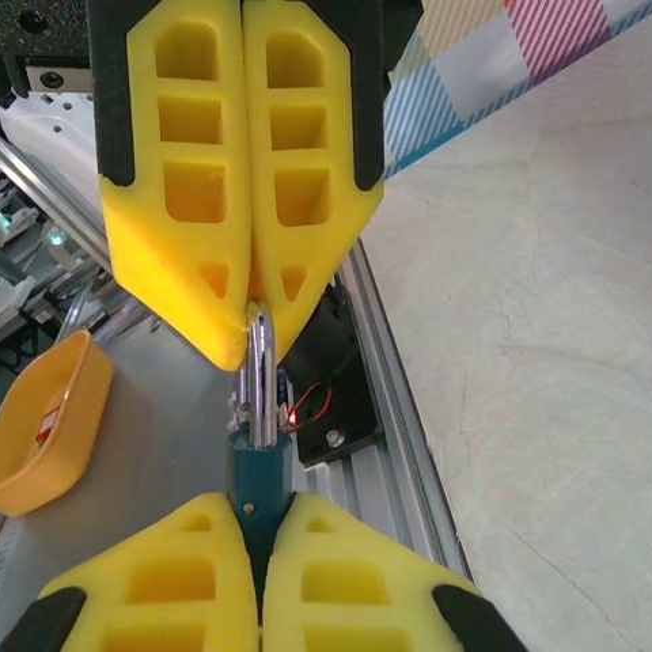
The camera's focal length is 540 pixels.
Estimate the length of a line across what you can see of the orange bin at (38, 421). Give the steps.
Real size ≈ 23.3 cm
Edges: (4, 514), (92, 339)
Size in the image = √((92 - 4)² + (514 - 339)²) = 196 px
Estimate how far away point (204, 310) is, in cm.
9.1
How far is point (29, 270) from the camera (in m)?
1.295
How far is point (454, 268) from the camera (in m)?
0.466
